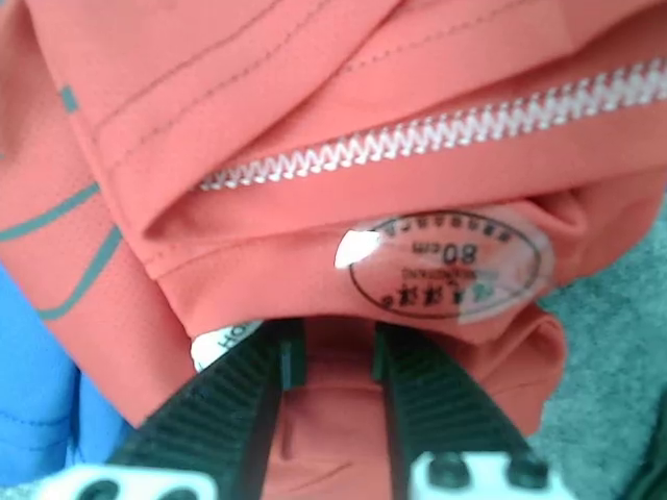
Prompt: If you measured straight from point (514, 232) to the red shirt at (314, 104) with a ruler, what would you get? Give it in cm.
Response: Estimated: 4.2 cm.

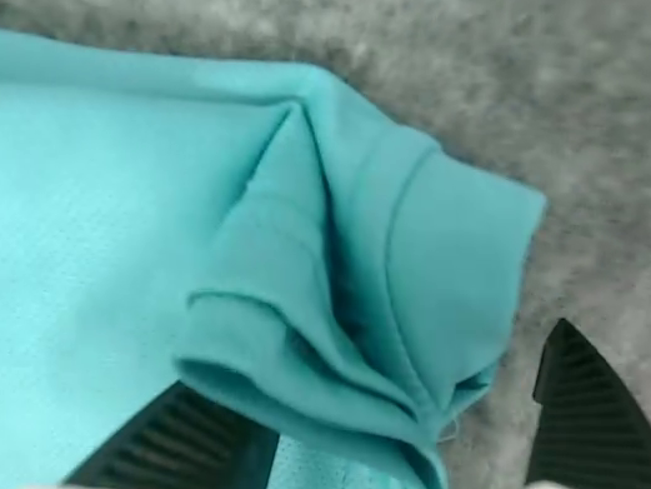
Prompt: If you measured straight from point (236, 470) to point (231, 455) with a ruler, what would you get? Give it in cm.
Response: Estimated: 0.3 cm.

